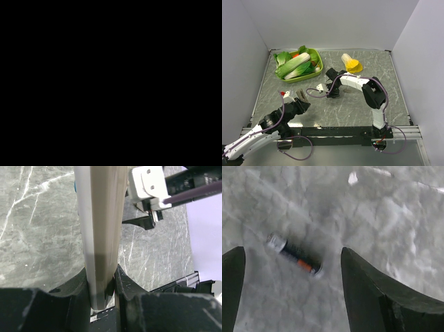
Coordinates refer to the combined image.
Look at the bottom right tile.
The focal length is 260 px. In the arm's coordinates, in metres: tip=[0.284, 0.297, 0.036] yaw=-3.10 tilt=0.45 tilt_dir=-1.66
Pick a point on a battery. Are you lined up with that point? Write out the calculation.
Battery: pixel (294, 253)
Spot straight below the gripper: (290, 238)
Gap right in the image: about 0.003 m
Gap up in the image: about -0.010 m
Image right, in the arm's axes = (cos(yaw), sin(yaw)) = (cos(-3.10), sin(-3.10)) = (-0.999, -0.042)
Image up, in the arm's axes = (-sin(yaw), cos(yaw)) = (0.042, -0.999)
Move = gap right * image right + gap up * image up = 0.003 * (-0.999, -0.042) + (-0.010) * (0.042, -0.999) = (-0.003, 0.010) m
Goal = tip + move = (0.284, 0.297) + (-0.003, 0.010) = (0.281, 0.307) m
Length of the move = sqrt((-0.003)^2 + 0.010^2) = 0.010 m
Lined up (within 0.02 m)? 0.010 < 0.02, so yes
